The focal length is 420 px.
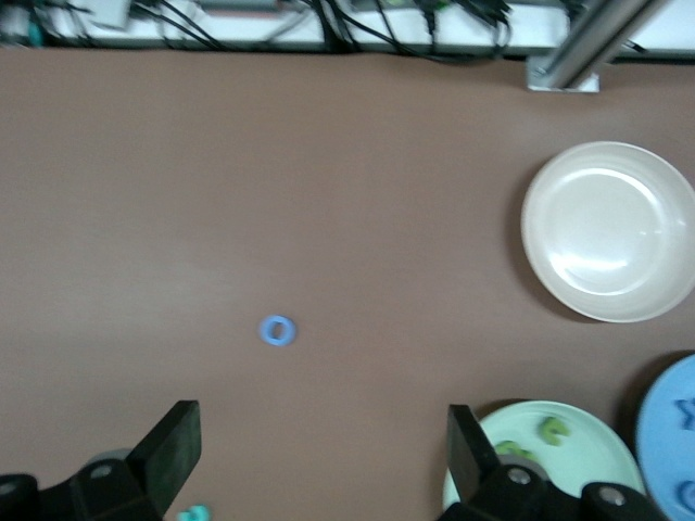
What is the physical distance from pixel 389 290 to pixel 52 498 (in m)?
0.380

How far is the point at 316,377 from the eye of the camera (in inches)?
17.72

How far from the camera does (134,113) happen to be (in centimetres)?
48.1

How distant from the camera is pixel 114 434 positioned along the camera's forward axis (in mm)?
440

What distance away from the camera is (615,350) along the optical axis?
18.01 inches

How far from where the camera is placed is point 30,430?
1.441 feet

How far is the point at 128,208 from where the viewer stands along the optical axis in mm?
469

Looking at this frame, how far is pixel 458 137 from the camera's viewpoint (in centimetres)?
48.3

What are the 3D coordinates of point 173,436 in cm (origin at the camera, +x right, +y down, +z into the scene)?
(-5.4, 5.2, 12.7)

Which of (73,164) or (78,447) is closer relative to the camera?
(78,447)

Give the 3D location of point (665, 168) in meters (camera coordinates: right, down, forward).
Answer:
(0.350, -0.108, 0.465)

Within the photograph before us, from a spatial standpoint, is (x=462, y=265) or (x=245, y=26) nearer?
(x=462, y=265)

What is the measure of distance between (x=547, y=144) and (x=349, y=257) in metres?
0.265

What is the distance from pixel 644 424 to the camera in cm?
42.9

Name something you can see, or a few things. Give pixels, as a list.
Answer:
- small teal letter [192, 512]

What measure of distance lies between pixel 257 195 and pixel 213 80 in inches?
5.86

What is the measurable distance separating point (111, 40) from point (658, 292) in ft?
2.269
